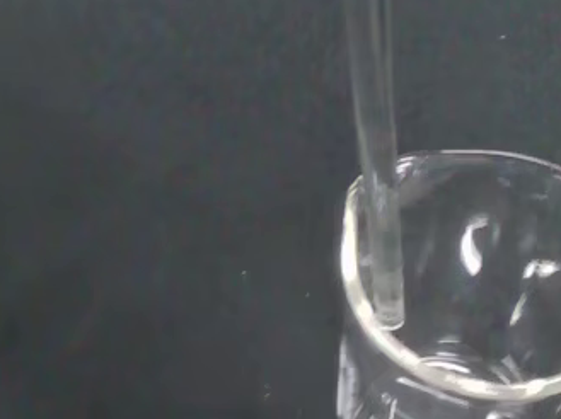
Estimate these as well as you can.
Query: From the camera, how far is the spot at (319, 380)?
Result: 33.9 cm
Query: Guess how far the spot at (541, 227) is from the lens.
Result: 27.3 cm
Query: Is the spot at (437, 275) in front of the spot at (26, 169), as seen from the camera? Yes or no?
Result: yes
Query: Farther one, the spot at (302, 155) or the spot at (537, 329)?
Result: the spot at (302, 155)
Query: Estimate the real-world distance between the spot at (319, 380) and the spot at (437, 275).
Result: 6.6 cm
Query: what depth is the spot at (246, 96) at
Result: 41.9 cm
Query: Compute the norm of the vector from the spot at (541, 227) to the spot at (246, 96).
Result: 17.4 cm
